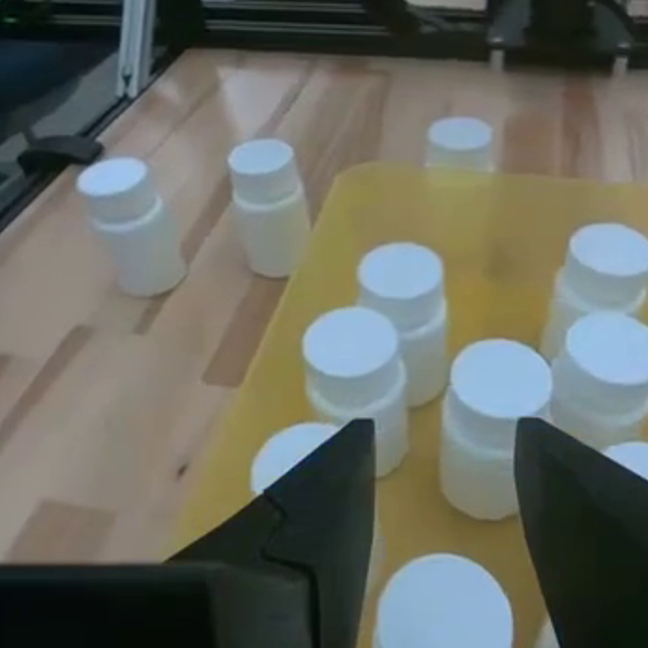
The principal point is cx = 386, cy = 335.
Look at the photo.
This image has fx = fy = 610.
Q: What is the 3D position of the white bottle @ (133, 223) relative to the camera, given as x, y, z in centimeters with axes x right, y down, z forward?
A: (-13.4, -6.0, 32.0)
